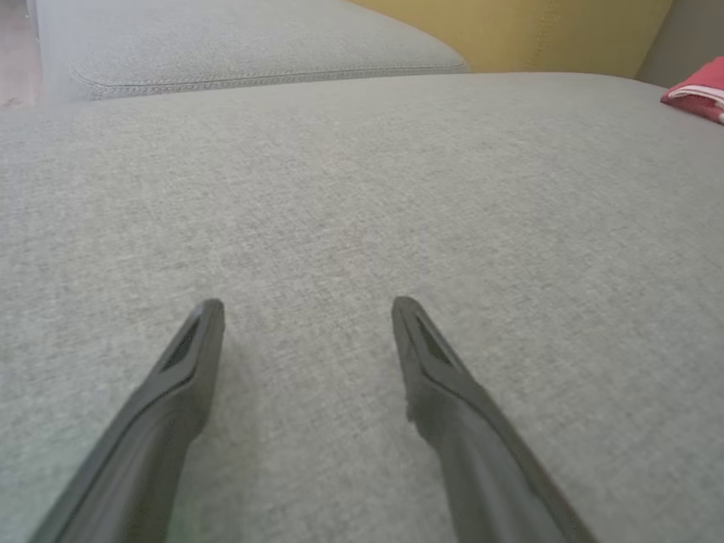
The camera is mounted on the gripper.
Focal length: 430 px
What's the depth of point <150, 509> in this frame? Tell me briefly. Its depth is about 6.0 centimeters.
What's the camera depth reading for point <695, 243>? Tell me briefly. Looks like 18.3 centimeters.
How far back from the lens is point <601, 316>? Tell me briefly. I'd say 13.7 centimeters.
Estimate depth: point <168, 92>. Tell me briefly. 41.1 centimeters.
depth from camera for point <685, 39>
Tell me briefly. Point <685, 39> sits about 68.1 centimeters away.
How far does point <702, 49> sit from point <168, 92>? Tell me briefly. The distance is about 75.3 centimeters.
